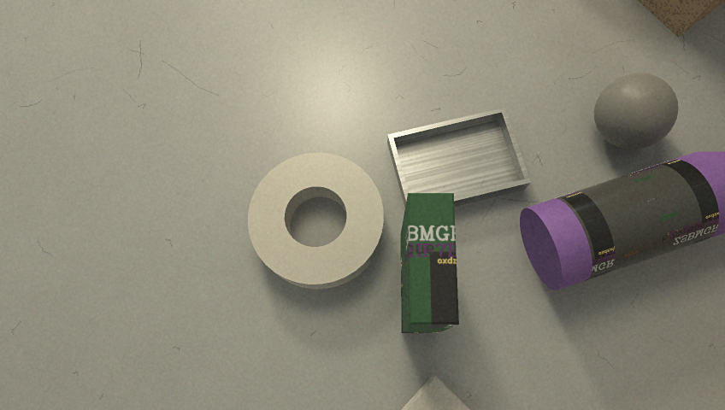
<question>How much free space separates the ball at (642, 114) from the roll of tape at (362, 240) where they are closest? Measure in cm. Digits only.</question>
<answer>12.2</answer>
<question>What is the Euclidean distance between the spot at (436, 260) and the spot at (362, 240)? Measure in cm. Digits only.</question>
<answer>7.0</answer>
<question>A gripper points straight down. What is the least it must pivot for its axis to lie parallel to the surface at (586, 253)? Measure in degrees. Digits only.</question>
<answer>61</answer>
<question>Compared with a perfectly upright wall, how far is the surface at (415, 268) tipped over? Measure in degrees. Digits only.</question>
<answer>89</answer>
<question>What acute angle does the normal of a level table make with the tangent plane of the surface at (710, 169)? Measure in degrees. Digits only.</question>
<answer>67</answer>
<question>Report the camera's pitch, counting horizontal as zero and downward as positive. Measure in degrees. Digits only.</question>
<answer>74</answer>
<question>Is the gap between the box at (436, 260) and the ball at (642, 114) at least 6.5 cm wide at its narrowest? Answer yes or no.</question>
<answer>yes</answer>
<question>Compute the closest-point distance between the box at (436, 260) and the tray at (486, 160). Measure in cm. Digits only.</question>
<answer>0.9</answer>
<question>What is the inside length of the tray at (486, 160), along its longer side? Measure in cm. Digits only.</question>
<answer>6.1</answer>
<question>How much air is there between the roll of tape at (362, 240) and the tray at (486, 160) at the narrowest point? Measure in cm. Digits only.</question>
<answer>1.3</answer>
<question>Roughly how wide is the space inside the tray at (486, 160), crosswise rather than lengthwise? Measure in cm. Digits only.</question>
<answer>4.0</answer>
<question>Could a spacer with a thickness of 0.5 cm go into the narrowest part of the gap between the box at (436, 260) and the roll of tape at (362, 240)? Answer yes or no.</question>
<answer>yes</answer>
